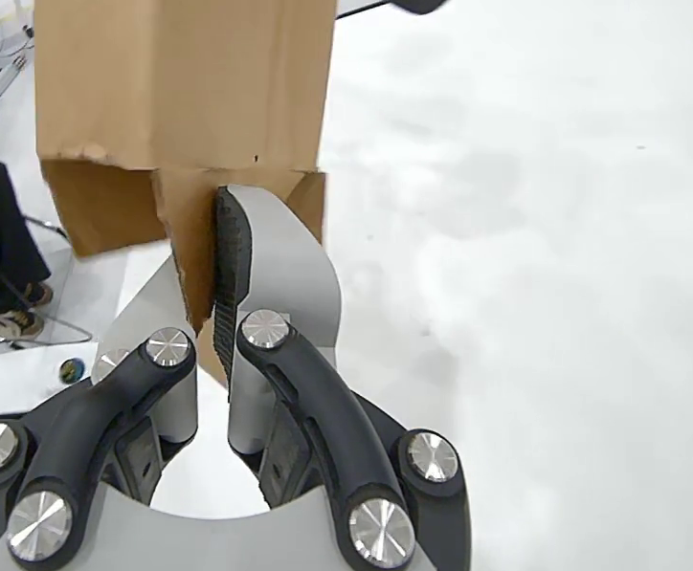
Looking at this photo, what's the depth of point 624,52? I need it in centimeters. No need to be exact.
39 cm
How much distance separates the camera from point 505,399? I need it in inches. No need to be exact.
11 in
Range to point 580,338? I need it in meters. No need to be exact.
0.30 m
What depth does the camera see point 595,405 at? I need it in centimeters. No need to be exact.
28 cm
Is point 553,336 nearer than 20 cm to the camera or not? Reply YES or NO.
NO
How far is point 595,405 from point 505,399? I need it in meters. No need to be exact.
0.04 m
